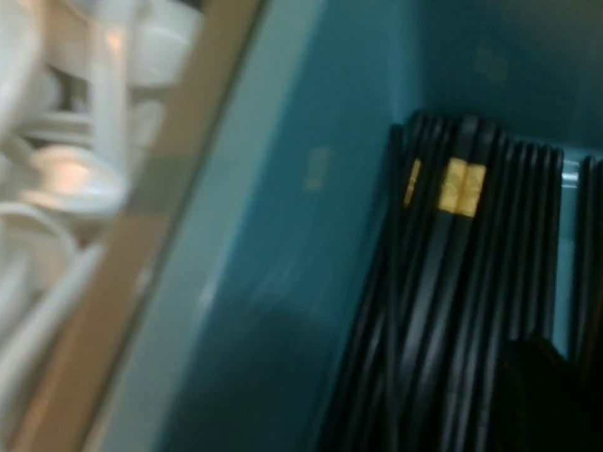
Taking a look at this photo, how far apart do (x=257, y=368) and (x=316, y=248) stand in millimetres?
43

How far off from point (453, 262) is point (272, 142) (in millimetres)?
93

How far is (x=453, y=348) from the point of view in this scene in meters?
0.198

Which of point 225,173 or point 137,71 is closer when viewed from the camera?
point 225,173

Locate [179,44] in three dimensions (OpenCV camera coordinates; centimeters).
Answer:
(-3.9, -5.9, 19.2)

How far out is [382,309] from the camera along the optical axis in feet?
0.683

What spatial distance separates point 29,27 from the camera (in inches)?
7.56

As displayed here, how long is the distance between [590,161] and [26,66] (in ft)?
0.654

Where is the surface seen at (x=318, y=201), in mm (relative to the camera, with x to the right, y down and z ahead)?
(5, -8, 177)

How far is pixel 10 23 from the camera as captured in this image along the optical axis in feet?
0.635

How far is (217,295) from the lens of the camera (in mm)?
139

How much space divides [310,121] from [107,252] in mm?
64

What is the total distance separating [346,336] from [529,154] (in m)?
0.099

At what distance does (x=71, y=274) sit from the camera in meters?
0.155

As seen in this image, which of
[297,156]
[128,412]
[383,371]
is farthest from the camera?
[383,371]

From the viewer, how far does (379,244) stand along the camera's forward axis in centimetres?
21.7

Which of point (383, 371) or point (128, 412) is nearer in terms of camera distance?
point (128, 412)

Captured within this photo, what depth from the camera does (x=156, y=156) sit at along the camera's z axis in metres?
0.152

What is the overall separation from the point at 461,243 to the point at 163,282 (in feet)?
0.383

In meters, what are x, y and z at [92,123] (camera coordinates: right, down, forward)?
(-0.065, -0.032, 0.187)

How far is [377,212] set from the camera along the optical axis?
220 mm

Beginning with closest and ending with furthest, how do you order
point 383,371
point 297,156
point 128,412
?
point 128,412 < point 297,156 < point 383,371
